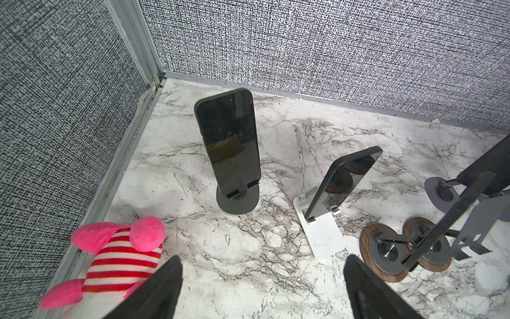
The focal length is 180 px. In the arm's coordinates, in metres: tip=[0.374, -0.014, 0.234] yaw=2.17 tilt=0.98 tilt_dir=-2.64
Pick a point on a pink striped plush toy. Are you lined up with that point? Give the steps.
Pink striped plush toy: pixel (124, 247)
Going straight down, the gripper lands at: (241, 269)
Error right in the image ≈ -0.153 m
Error up in the image ≈ 0.023 m
Image right, in the arm's axes = (cos(yaw), sin(yaw)) = (cos(2.17), sin(2.17)) = (-0.564, 0.826)
Image up, in the arm's axes = (-sin(yaw), cos(yaw)) = (-0.826, -0.564)
Move = error right · image right + error up · image up = -0.153 · (-0.564, 0.826) + 0.023 · (-0.826, -0.564) = (0.067, -0.139) m
New position = tip + move = (0.374, -0.014) + (0.067, -0.139) = (0.441, -0.153) m
Distance to move = √(0.067² + (-0.139)²) = 0.154 m
Lined up (within 0.02 m)? 0.154 ≥ 0.02, so no
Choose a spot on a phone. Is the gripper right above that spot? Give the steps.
Phone: pixel (224, 112)
Going straight down, the gripper lands at: (241, 269)
Error right in the image ≈ -0.035 m
Error up in the image ≈ 0.150 m
Image right, in the arm's axes = (cos(yaw), sin(yaw)) = (cos(2.17), sin(2.17)) = (-0.564, 0.826)
Image up, in the arm's axes = (-sin(yaw), cos(yaw)) = (-0.826, -0.564)
Move = error right · image right + error up · image up = -0.035 · (-0.564, 0.826) + 0.150 · (-0.826, -0.564) = (-0.104, -0.114) m
New position = tip + move = (0.374, -0.014) + (-0.104, -0.114) = (0.270, -0.128) m
Distance to move = √((-0.104)² + (-0.114)²) = 0.154 m
Lined up (within 0.02 m)? 0.154 ≥ 0.02, so no
